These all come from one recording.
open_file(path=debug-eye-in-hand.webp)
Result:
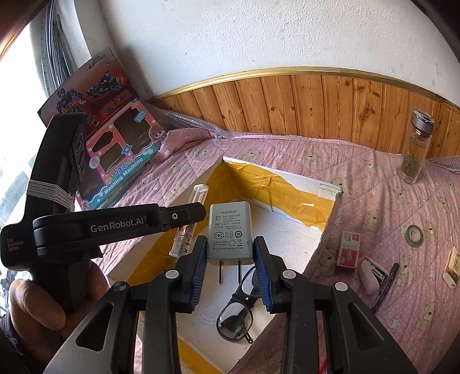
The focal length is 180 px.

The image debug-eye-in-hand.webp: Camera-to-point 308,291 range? 6.5 cm.
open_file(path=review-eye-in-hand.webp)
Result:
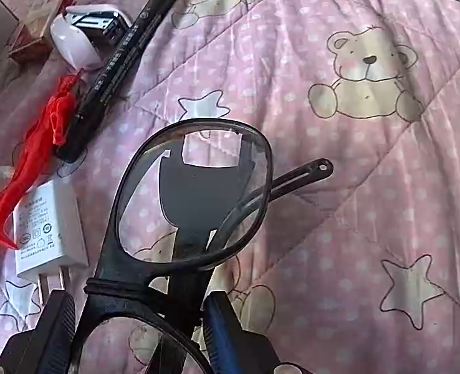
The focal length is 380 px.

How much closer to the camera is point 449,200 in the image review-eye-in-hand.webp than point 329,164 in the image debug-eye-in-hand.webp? 26.6 cm.
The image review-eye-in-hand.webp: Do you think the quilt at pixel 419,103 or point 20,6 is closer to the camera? The quilt at pixel 419,103.
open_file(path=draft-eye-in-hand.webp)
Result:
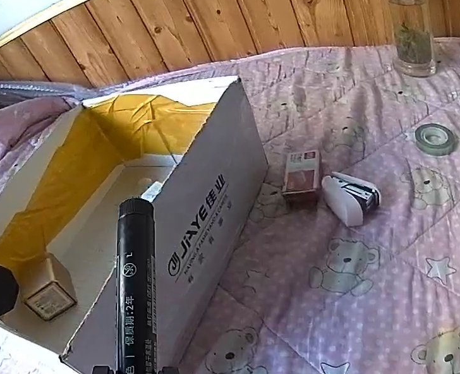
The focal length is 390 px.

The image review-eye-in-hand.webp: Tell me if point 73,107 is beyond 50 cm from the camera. No.
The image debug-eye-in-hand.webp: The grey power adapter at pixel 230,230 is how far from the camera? 11.7 cm.
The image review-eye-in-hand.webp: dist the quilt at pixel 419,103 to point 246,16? 11.3 cm.
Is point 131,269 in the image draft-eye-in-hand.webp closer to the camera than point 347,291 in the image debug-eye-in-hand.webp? No.
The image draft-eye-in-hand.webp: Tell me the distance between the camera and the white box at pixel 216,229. 34.0 cm.
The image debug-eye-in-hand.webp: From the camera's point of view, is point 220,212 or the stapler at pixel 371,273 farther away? The stapler at pixel 371,273.
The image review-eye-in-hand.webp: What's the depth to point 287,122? 17.6 cm.
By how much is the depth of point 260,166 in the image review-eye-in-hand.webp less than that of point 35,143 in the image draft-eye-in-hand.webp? 61.3 cm.
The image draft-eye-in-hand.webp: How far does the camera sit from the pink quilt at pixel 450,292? 28.1 cm.
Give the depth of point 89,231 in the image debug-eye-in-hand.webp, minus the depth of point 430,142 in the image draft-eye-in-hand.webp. -34.8 cm.
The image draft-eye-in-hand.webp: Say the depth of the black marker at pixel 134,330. 11.4 cm.
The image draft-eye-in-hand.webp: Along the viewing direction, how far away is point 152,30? 70.9 cm.
